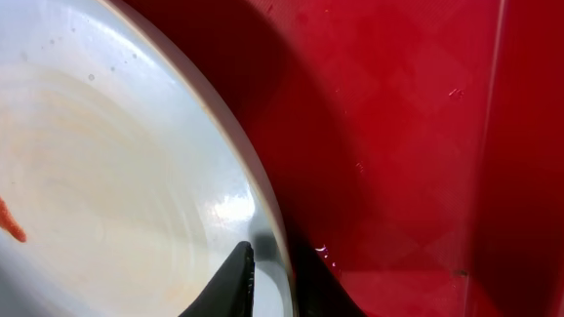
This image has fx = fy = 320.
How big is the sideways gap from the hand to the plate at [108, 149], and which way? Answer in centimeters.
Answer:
left by 5.4 centimeters
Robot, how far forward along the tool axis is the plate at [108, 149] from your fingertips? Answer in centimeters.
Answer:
~2.0 centimeters
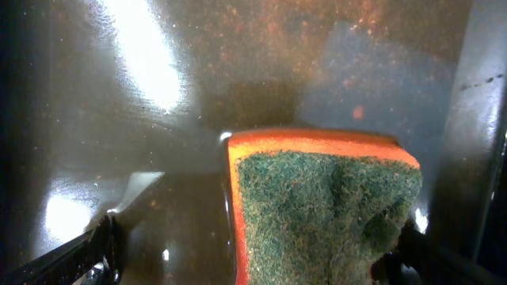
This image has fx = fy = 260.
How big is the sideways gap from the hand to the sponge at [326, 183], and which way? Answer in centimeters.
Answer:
right by 2.2 centimeters
